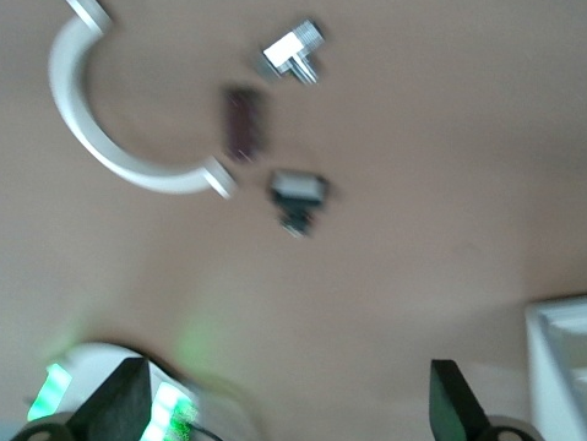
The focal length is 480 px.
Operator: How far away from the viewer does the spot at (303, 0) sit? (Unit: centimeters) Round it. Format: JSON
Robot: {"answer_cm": 36}
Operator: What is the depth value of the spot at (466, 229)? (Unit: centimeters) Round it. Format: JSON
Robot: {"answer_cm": 47}
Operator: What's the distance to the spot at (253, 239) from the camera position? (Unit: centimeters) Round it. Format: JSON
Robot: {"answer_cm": 51}
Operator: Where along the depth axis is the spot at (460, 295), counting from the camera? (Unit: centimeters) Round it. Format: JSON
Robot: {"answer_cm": 52}
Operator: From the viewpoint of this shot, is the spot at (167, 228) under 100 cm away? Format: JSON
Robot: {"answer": true}
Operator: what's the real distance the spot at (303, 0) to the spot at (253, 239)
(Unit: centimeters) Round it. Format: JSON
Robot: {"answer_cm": 24}
